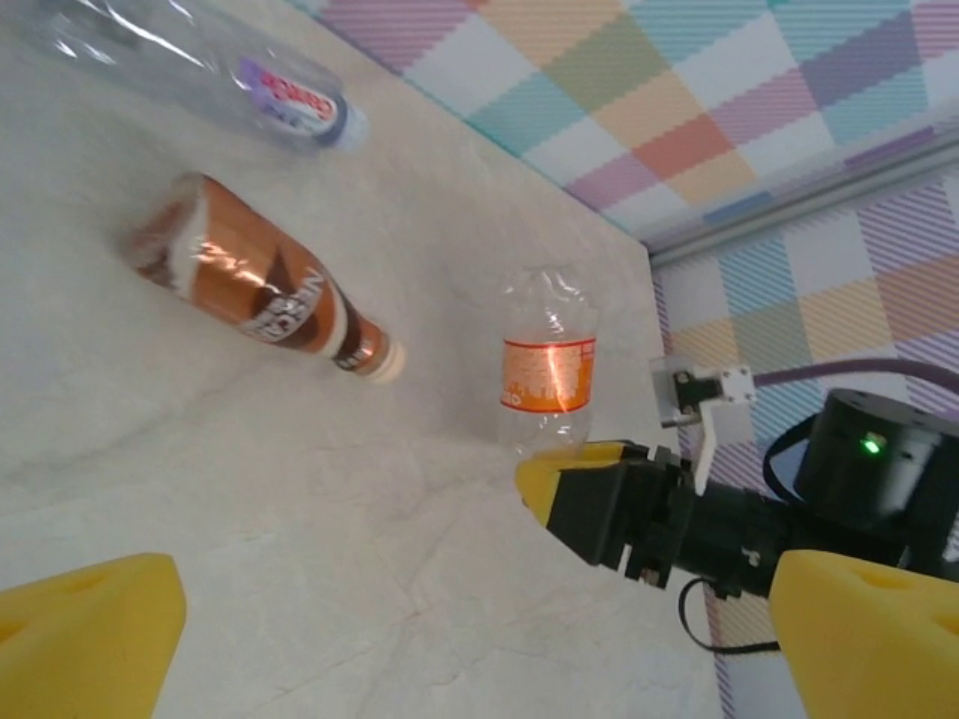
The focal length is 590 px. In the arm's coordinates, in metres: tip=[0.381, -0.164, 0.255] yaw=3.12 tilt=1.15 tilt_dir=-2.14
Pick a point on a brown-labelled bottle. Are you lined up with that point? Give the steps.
Brown-labelled bottle: pixel (262, 300)
Spot straight below the gripper: (24, 615)
Gap right in the picture ≈ 0.042 m
Gap up in the picture ≈ 0.136 m
Picture right, in the arm's axes = (cos(yaw), sin(yaw)) = (cos(3.12), sin(3.12)) = (-1.000, 0.022)
Picture up, in the arm's axes = (-sin(yaw), cos(yaw)) = (-0.022, -1.000)
Move = gap right × picture right + gap up × picture up = 0.042 × (-1.000, 0.022) + 0.136 × (-0.022, -1.000) = (-0.045, -0.135) m
New position = tip + move = (0.381, -0.164) + (-0.045, -0.135) = (0.336, -0.299) m
Distance to move = √((-0.045)² + (-0.135)²) = 0.142 m
Lined up (within 0.02 m)? 0.142 ≥ 0.02, so no
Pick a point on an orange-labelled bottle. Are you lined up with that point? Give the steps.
Orange-labelled bottle: pixel (547, 361)
Spot straight below the gripper: (24, 615)
Gap right in the picture ≈ 0.190 m
Gap up in the picture ≈ 0.138 m
Picture right, in the arm's axes = (cos(yaw), sin(yaw)) = (cos(3.12), sin(3.12)) = (-1.000, 0.022)
Picture up, in the arm's axes = (-sin(yaw), cos(yaw)) = (-0.022, -1.000)
Move = gap right × picture right + gap up × picture up = 0.190 × (-1.000, 0.022) + 0.138 × (-0.022, -1.000) = (-0.193, -0.134) m
New position = tip + move = (0.381, -0.164) + (-0.193, -0.134) = (0.188, -0.298) m
Distance to move = √((-0.193)² + (-0.134)²) = 0.235 m
Lined up (within 0.02 m)? 0.235 ≥ 0.02, so no
